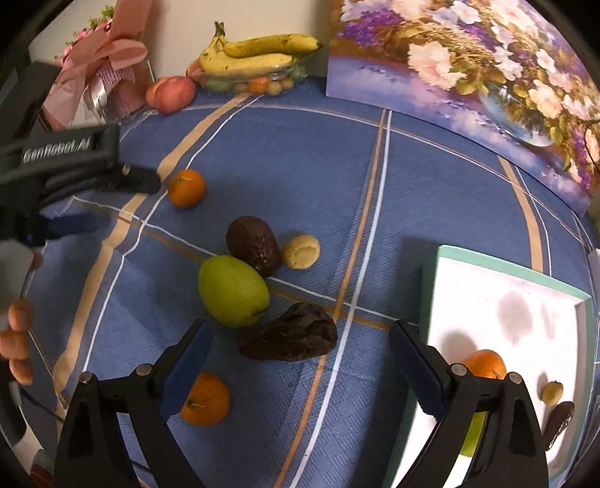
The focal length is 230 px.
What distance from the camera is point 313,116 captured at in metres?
0.250

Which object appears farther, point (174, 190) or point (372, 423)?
point (174, 190)

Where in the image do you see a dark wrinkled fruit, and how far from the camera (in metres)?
[291, 338], 0.111 metres

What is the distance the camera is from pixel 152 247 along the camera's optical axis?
173mm

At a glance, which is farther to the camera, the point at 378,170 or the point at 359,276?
the point at 378,170

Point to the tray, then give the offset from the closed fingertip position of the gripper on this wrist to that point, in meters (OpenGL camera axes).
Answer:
(431, 293), offset (0.080, 0.015, 0.006)

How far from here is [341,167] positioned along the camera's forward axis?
8.01 inches

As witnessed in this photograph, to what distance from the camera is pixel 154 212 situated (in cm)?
19.0

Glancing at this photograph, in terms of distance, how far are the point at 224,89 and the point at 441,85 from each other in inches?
13.60

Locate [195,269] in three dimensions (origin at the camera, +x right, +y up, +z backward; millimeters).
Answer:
(-79, -9, -163)

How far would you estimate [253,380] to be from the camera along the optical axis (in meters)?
0.128

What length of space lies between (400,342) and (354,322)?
0.052 meters

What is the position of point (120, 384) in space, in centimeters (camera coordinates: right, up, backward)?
(-6.2, -4.4, -5.3)

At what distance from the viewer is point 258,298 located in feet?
0.421

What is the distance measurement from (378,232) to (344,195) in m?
0.044

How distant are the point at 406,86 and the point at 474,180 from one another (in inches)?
6.41

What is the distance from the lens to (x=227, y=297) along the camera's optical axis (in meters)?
0.124

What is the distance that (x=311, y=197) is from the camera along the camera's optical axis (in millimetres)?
189
